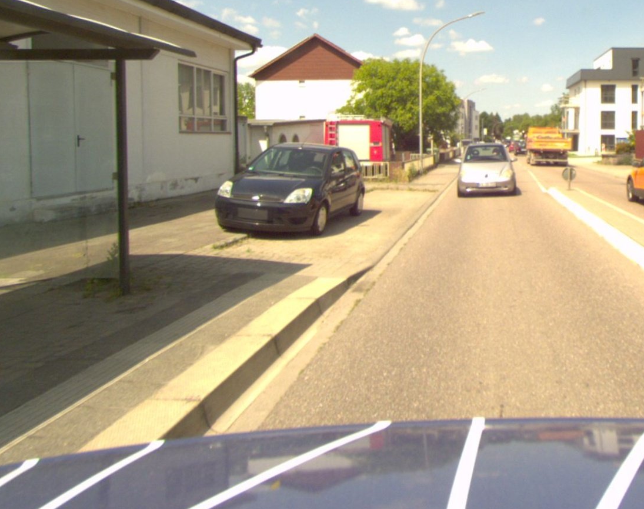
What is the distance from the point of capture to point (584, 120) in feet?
208

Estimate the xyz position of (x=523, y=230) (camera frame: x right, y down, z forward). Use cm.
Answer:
(370, -35, 940)

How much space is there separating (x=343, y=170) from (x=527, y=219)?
4.00 meters

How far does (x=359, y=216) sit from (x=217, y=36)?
7632mm

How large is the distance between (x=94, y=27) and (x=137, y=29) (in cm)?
138

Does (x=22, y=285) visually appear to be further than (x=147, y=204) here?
No

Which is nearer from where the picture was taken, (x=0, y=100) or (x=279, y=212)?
(x=279, y=212)

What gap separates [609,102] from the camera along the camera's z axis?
61631 mm

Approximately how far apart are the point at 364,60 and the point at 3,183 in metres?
30.4

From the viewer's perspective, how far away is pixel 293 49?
134 feet

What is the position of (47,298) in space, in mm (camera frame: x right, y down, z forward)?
(-2542, 337, 6518)

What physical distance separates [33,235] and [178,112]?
5.70 metres

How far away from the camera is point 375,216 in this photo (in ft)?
40.1

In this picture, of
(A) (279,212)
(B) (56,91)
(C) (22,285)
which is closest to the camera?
(C) (22,285)

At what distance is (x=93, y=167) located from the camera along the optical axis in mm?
12735

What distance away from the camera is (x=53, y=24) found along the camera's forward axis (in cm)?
1143

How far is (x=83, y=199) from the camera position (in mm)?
12583

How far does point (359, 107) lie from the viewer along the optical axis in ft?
121

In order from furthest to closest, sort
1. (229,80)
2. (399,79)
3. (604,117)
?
(604,117), (399,79), (229,80)

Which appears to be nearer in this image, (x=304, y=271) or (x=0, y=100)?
(x=304, y=271)

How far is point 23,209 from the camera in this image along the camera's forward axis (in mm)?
11235

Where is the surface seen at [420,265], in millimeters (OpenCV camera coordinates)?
(1418, 169, 7570)

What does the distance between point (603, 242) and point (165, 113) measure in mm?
11429
